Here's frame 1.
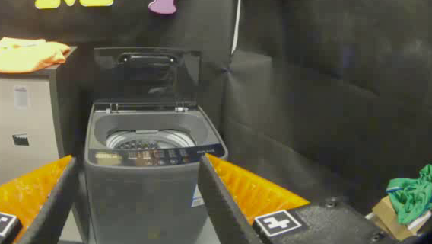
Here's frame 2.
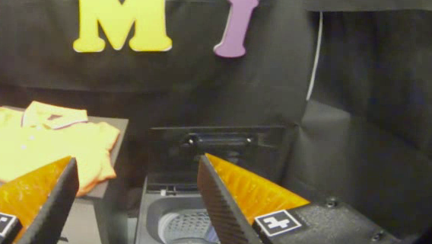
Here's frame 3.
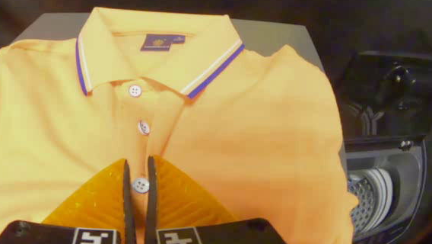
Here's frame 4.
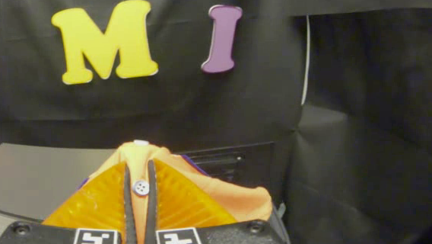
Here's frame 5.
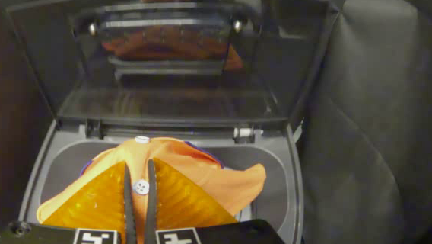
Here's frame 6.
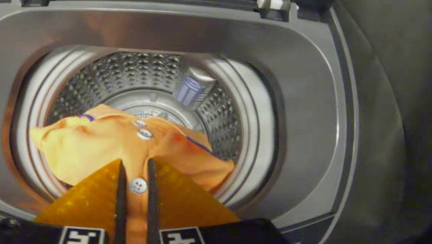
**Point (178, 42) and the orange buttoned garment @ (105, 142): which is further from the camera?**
point (178, 42)

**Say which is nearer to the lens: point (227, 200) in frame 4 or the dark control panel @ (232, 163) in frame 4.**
point (227, 200) in frame 4

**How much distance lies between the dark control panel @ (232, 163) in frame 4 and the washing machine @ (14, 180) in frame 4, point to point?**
538 mm

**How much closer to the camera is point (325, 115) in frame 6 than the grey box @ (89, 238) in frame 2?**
179 mm

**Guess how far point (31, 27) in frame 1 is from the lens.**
752 mm

